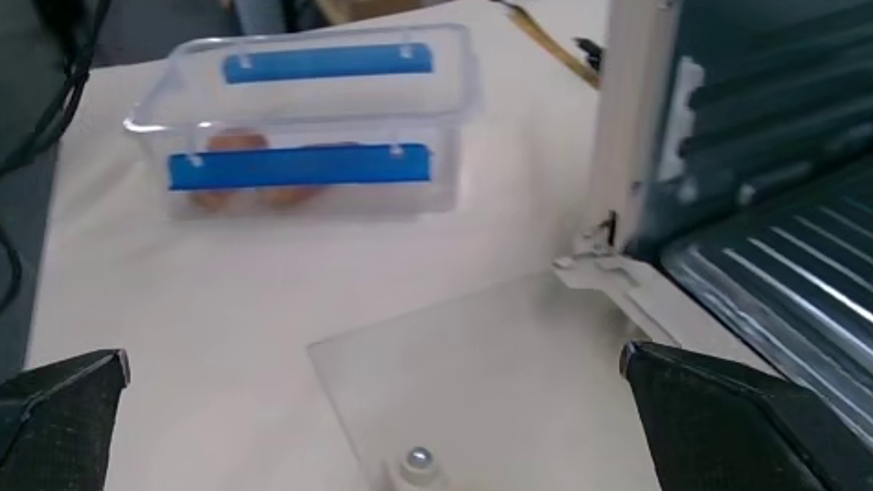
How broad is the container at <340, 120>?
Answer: about 18.1 centimetres
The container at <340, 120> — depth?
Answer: about 38.9 centimetres
